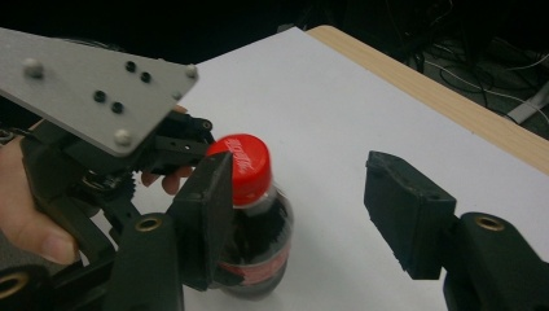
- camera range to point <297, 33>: 589 millimeters
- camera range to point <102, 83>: 111 millimeters
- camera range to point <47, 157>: 125 millimeters
